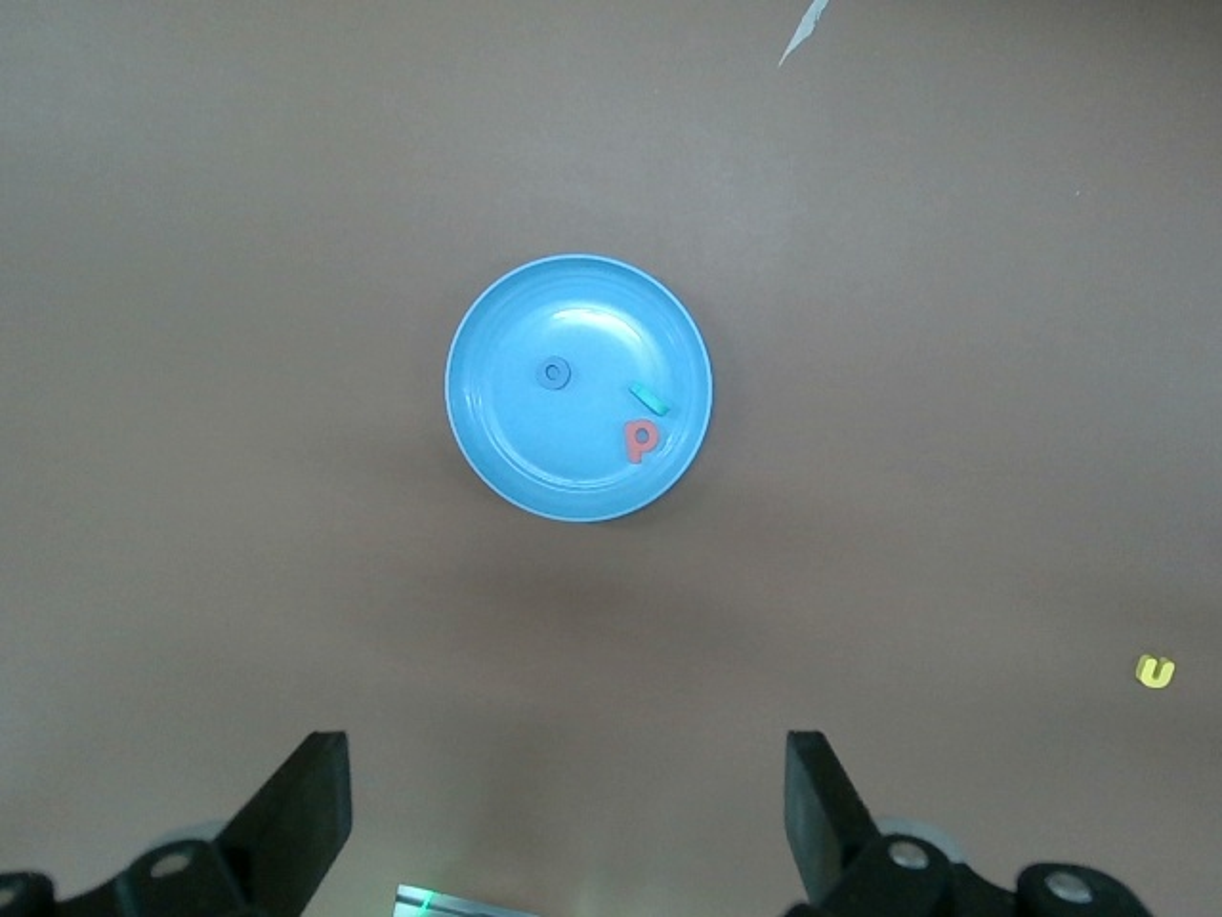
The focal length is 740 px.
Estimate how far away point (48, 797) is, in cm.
67.1
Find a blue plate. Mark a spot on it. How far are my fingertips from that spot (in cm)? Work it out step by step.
Where the fingertips would meet: pixel (570, 746), depth ≈ 16.4 cm
Blue plate: pixel (556, 461), depth ≈ 57.6 cm
Ahead = object depth - fingertip depth = 57.6 - 16.4 = 41.2 cm
Right of the fingertips ≈ -3.6 cm
Down from the fingertips ≈ -6.7 cm
Straight-line distance = √(ahead² + right² + down²) = √(41.2² + (-3.6)² + (-6.7)²) = 41.9 cm
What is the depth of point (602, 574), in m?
0.600
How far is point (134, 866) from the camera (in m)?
0.104
